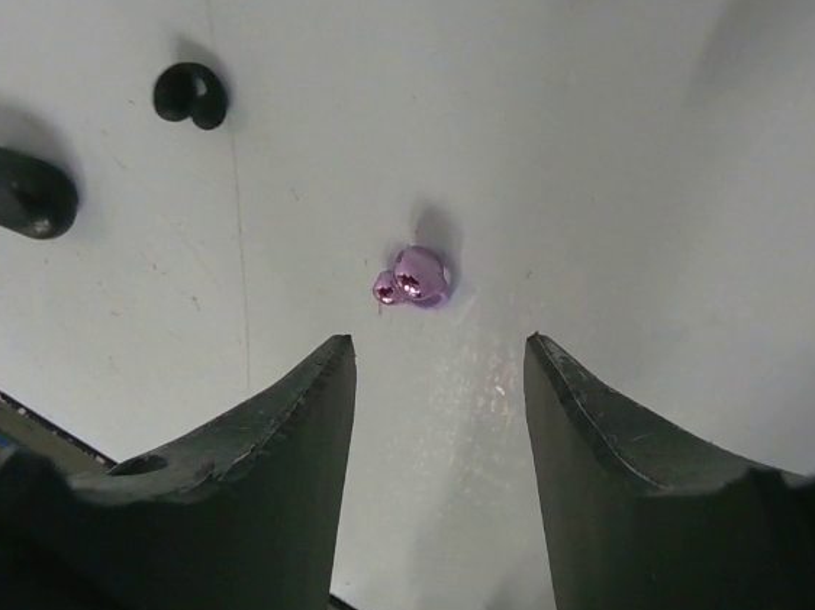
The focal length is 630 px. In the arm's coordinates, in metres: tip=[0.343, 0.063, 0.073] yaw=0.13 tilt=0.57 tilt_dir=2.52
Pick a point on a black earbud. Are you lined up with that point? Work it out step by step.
Black earbud: at (190, 94)
Going straight down, the gripper lands at: (525, 240)
Offset right in the picture ≈ -0.123 m
Offset up in the picture ≈ 0.036 m
Picture right, in the arm's axes = (cos(yaw), sin(yaw)) = (cos(0.13), sin(0.13)) = (0.992, 0.130)
Picture up, in the arm's axes = (-sin(yaw), cos(yaw)) = (-0.130, 0.992)
Move = offset right × picture right + offset up × picture up = -0.123 × (0.992, 0.130) + 0.036 × (-0.130, 0.992) = (-0.127, 0.020) m
Target = tip + move = (0.343, 0.063) + (-0.127, 0.020) = (0.216, 0.083) m
Length of the move = √((-0.127)² + 0.020²) = 0.129 m
Lined up (within 0.02 m)? 0.129 ≥ 0.02, so no
